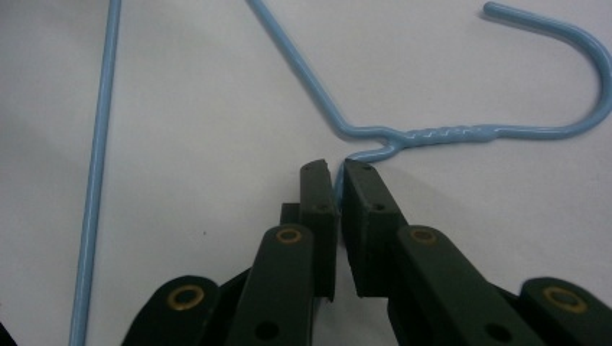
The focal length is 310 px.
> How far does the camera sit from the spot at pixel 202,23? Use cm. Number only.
14.3
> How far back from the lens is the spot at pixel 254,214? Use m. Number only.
0.100
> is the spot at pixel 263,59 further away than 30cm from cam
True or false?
false
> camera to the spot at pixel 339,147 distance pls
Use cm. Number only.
10.5
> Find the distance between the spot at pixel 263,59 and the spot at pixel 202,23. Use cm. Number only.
3.7
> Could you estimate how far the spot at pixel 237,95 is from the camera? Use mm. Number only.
118
